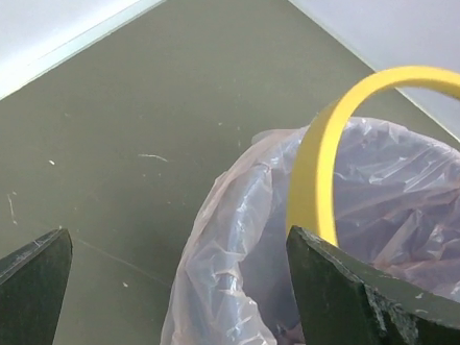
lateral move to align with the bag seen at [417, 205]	Right: 20 centimeters.
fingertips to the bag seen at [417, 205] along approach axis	12 centimeters.
